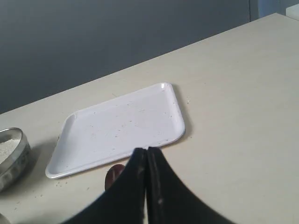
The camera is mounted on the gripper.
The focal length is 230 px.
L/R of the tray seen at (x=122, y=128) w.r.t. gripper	left
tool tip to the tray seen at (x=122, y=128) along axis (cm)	29.6
